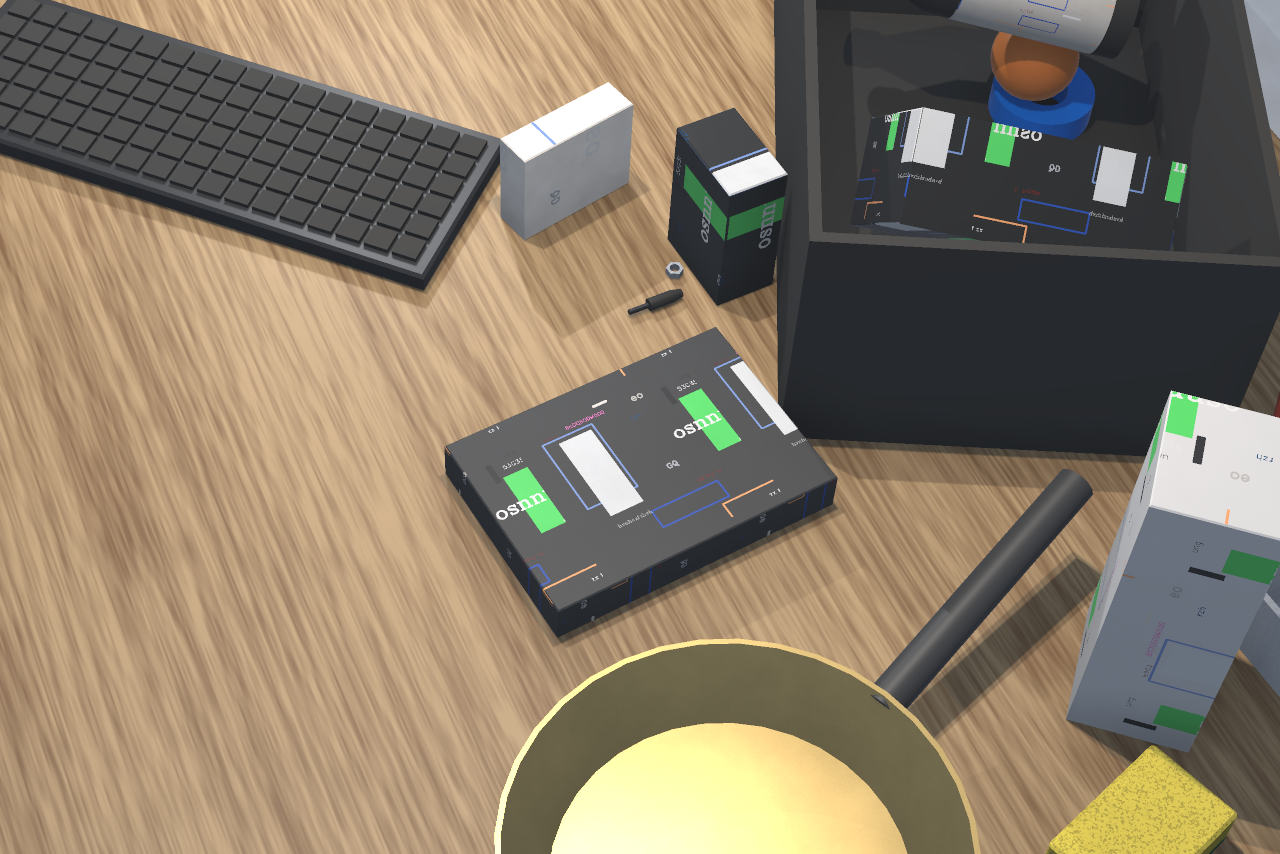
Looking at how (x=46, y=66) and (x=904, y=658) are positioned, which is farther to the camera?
(x=46, y=66)

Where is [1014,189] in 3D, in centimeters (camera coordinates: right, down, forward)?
(20.8, -13.2, 122.9)

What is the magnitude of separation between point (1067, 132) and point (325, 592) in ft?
1.916

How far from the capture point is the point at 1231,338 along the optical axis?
1221 millimetres

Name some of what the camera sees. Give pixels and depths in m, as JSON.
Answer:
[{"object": "keyboard", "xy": [237, 141], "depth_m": 1.407}]

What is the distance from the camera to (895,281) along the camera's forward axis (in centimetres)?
119.2

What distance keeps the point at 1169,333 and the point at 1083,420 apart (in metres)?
0.086

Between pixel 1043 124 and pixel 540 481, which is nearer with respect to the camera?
pixel 540 481

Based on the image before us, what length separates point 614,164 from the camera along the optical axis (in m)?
1.399

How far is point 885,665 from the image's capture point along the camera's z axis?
1210mm

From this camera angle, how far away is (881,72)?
149.4 cm

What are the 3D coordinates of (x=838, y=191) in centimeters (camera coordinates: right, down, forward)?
(12.8, -15.1, 142.4)

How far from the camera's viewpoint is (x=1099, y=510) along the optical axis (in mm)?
1281

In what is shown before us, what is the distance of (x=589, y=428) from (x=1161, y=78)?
0.481m

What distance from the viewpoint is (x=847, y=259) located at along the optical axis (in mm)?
1180

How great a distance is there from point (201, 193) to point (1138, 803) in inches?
26.58

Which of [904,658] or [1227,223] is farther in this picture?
[1227,223]

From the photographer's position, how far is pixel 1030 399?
4.161ft
